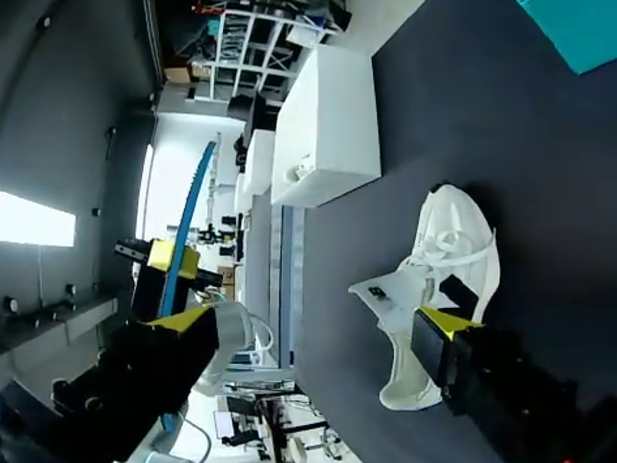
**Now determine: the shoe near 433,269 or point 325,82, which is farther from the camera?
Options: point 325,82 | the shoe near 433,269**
point 325,82

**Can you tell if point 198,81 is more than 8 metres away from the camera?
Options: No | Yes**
No

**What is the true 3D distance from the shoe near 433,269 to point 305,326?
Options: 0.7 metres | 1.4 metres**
0.7 metres

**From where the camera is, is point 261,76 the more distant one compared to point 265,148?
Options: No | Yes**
Yes

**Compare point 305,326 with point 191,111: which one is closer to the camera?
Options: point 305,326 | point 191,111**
point 305,326

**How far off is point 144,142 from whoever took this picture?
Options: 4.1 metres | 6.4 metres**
4.1 metres

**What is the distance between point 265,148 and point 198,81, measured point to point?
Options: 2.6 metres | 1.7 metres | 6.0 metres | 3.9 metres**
3.9 metres

